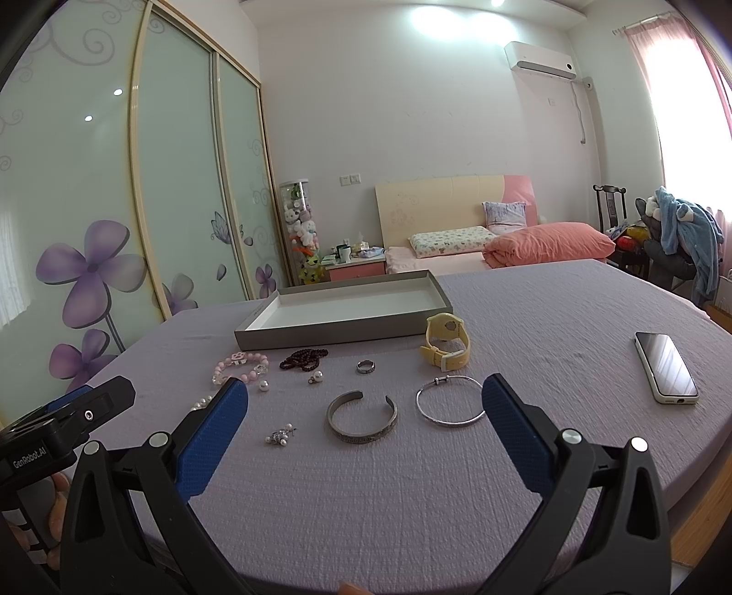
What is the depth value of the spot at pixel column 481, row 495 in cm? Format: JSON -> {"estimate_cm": 14.7}
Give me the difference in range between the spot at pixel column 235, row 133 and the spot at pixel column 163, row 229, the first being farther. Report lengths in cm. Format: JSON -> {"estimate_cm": 63.9}
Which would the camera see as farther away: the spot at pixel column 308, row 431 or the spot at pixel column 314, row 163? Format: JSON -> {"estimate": "spot at pixel column 314, row 163"}
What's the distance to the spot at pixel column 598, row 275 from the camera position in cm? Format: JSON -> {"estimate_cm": 46.3}
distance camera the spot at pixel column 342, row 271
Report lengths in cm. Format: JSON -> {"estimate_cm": 219.4}
